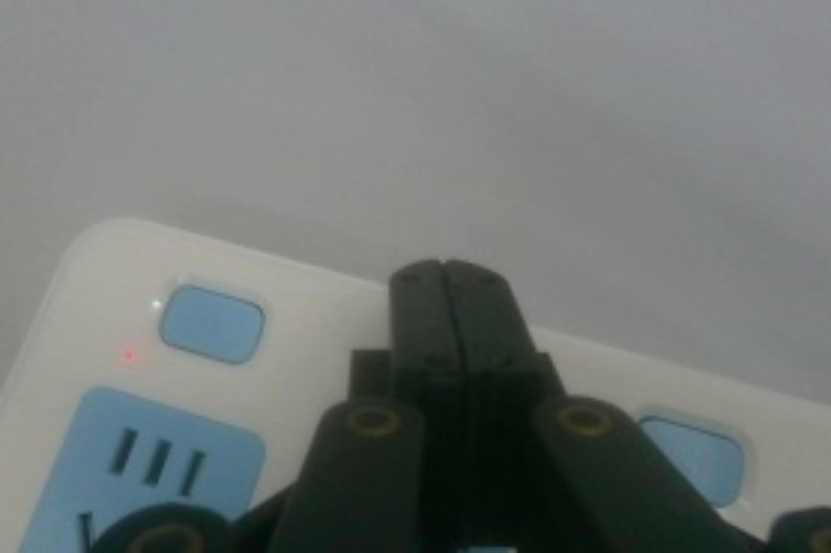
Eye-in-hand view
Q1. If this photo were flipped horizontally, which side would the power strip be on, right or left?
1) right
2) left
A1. 1) right

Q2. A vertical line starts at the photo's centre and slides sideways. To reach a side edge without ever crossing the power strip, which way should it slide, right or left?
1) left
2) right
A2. 2) right

